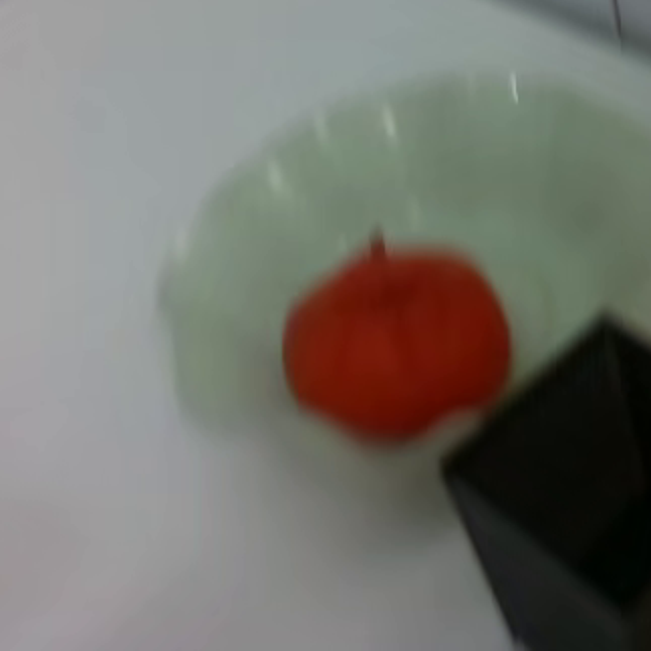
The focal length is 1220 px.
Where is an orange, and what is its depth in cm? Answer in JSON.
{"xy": [396, 337], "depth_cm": 46.3}
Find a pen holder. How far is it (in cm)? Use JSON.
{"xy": [633, 518], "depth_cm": 43.4}
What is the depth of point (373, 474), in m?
0.476
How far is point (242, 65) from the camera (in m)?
0.711
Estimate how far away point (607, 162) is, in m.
0.522
